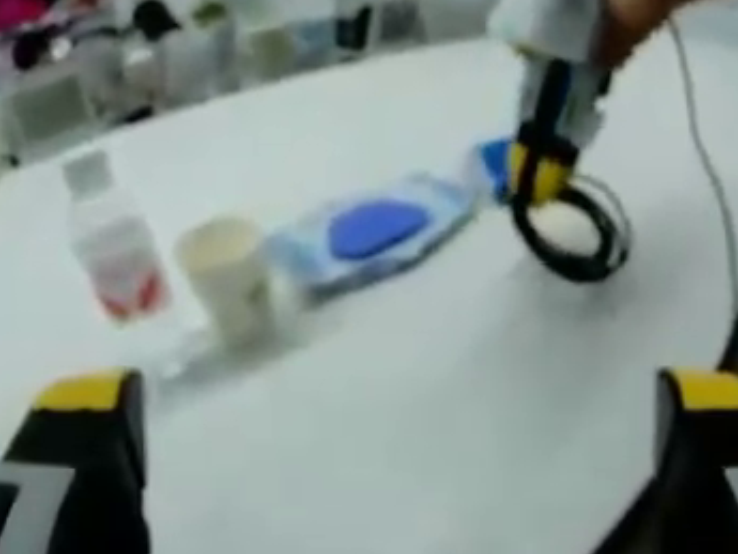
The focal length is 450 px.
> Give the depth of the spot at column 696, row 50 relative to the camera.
About 45.2 inches.
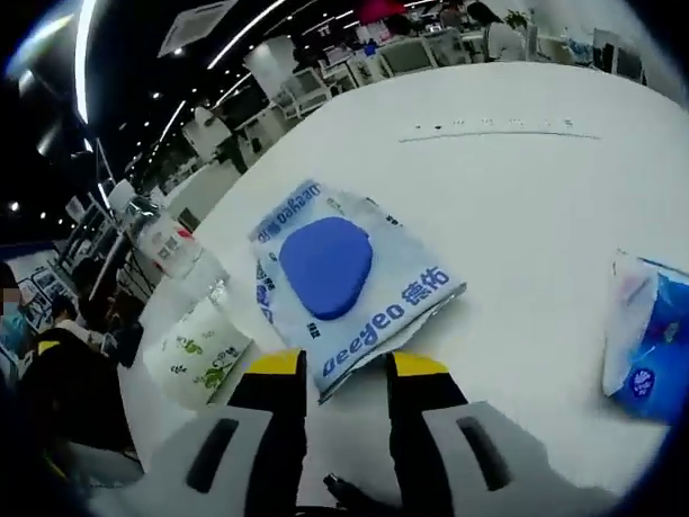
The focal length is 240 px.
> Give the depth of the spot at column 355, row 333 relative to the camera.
About 5.4 inches.
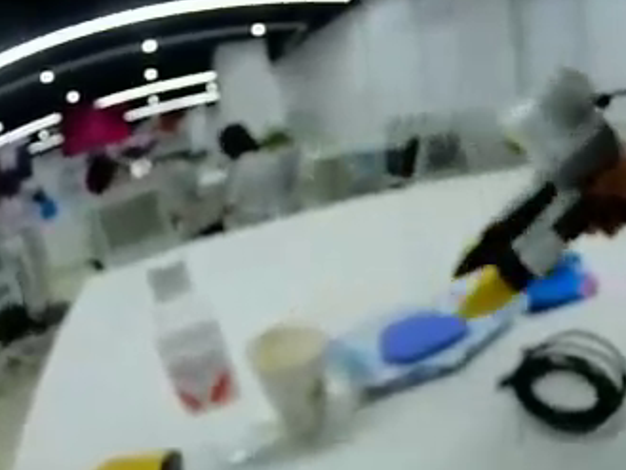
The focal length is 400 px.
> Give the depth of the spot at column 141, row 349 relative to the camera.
About 22.1 inches.
